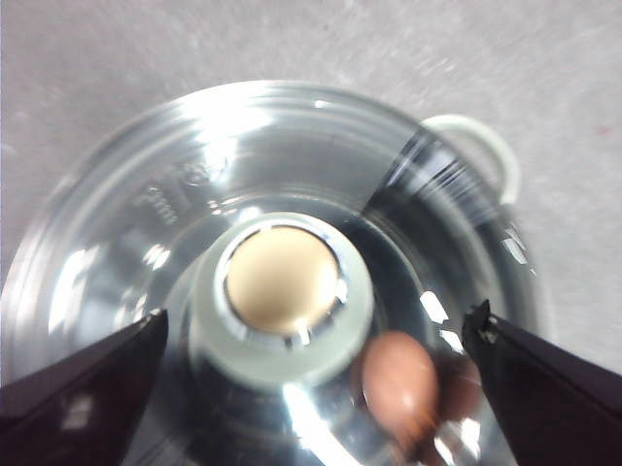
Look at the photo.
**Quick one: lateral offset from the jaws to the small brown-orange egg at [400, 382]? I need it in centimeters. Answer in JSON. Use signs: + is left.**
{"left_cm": -4.7}

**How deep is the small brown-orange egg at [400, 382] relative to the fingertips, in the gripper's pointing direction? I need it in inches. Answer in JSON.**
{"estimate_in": 3.5}

